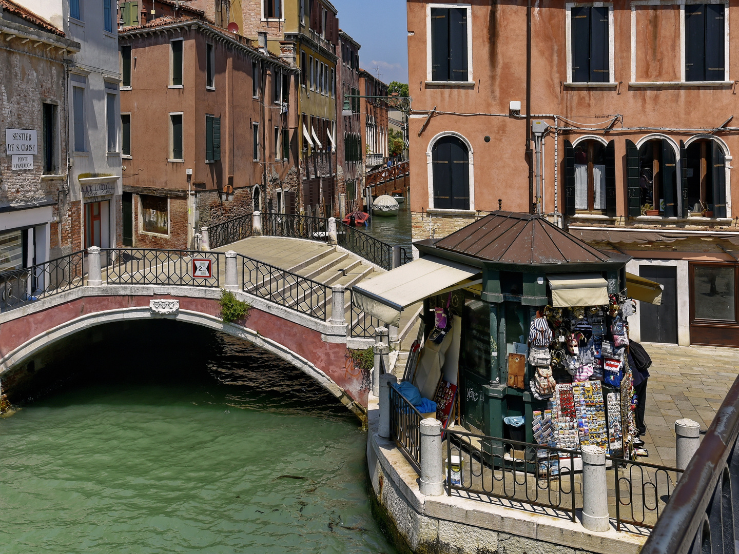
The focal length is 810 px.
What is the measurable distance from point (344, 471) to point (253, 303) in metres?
3.96

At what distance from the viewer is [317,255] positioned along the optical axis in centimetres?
2131

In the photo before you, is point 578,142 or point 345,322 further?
point 578,142

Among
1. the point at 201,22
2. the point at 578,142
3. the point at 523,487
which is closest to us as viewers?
the point at 523,487

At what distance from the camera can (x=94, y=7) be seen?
64.1ft

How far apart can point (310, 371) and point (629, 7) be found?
10.1 m

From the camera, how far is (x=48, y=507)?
38.8 feet

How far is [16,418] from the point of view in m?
15.3

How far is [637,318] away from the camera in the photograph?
56.9 ft

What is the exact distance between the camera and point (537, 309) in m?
9.41

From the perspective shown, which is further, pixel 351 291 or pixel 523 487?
pixel 351 291

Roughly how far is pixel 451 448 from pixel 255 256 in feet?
39.7

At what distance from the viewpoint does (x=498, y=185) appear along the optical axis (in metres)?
18.0

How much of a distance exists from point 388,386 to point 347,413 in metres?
5.51

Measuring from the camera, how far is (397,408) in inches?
414

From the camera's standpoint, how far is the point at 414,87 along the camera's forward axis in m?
17.9

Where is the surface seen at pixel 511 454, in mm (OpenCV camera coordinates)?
(1576, 1967, 8958)

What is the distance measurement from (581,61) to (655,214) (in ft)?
12.0

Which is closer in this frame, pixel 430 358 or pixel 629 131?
pixel 430 358

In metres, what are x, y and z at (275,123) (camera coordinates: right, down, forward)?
(-3.79, -6.17, 32.74)

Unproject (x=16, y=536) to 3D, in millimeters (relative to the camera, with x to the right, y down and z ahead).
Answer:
(-4726, 3483, 10933)

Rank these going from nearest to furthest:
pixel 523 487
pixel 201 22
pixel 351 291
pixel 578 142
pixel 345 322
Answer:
pixel 523 487
pixel 351 291
pixel 345 322
pixel 578 142
pixel 201 22

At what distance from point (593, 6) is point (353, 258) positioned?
29.2ft
